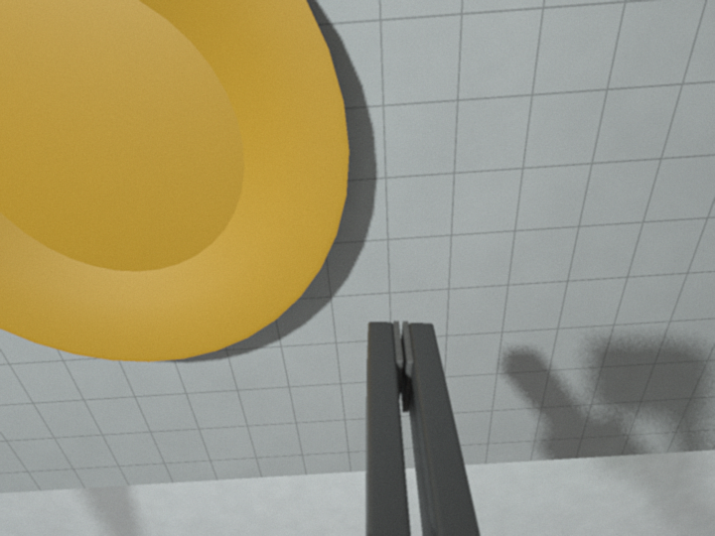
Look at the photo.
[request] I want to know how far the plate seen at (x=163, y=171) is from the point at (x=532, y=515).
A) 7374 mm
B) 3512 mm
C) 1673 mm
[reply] C) 1673 mm
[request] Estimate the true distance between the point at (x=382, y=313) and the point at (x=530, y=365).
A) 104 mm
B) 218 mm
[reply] A) 104 mm
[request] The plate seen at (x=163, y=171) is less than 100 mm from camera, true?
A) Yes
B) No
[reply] B) No
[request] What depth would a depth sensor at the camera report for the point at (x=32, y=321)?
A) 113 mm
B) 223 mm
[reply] B) 223 mm
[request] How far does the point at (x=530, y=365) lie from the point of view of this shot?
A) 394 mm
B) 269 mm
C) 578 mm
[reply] B) 269 mm
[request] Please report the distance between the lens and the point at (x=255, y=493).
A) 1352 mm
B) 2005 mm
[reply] A) 1352 mm
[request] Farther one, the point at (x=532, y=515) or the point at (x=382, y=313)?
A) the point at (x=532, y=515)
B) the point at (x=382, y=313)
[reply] A) the point at (x=532, y=515)
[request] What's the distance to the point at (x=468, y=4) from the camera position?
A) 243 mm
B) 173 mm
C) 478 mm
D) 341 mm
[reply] B) 173 mm
